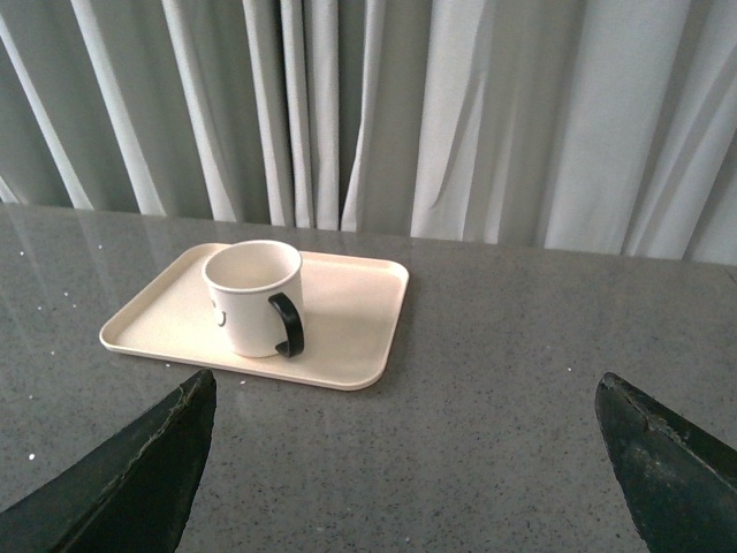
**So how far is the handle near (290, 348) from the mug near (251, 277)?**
10.6 cm

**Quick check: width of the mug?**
8.3 cm

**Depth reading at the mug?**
48.3 cm

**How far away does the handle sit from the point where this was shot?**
41.9 cm

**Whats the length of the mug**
11.9 cm

